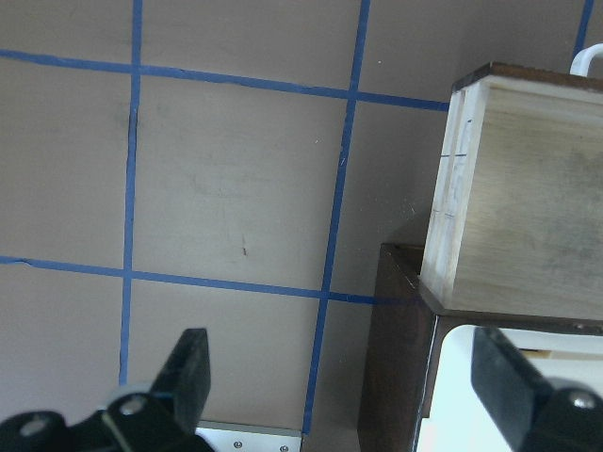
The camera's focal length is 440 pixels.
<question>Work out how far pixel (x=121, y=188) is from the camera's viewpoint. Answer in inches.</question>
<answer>about 20 inches</answer>
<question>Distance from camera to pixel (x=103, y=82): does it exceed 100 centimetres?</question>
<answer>no</answer>
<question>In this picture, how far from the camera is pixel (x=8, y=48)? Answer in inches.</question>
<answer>about 19 inches</answer>
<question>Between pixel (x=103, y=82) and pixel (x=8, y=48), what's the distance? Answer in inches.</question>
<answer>about 4 inches</answer>
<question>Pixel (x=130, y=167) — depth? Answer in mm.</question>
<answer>about 500 millimetres</answer>
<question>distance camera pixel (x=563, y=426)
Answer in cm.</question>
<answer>about 9 centimetres</answer>
